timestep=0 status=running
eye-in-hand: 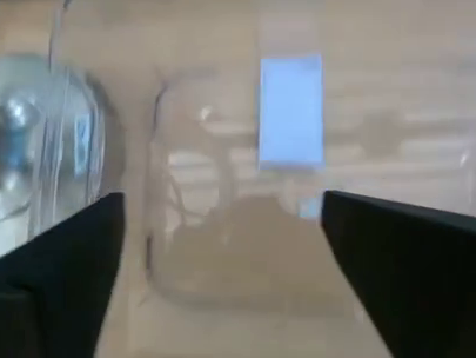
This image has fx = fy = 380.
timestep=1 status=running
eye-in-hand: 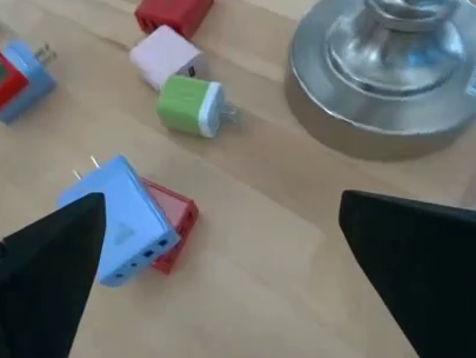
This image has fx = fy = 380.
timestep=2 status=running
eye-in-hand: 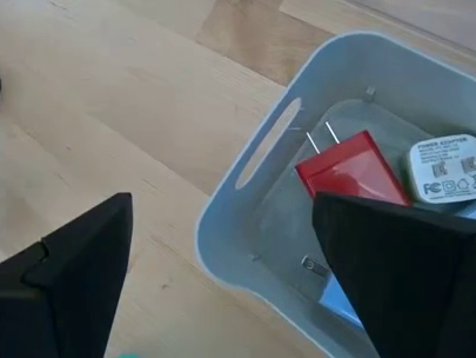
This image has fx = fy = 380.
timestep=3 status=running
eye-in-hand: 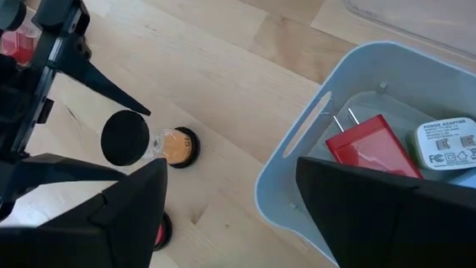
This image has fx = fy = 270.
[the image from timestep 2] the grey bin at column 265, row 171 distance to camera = 23cm
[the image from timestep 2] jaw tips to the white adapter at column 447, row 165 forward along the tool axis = 8cm
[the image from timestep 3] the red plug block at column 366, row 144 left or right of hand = right
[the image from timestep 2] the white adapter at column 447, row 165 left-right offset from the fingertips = 12cm to the right
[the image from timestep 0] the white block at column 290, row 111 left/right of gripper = right
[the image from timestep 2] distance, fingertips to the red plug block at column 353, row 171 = 13cm
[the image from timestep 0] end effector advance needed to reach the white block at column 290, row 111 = 11cm
